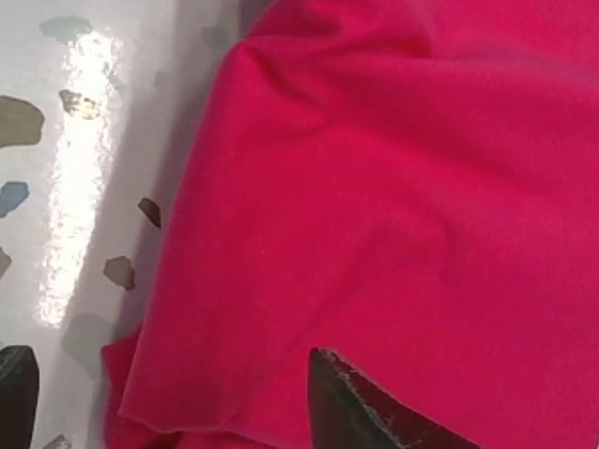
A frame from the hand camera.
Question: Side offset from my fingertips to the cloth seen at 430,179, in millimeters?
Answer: Just about 80 mm to the right.

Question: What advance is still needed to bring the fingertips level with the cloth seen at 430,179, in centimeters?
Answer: Estimated 8.3 cm.

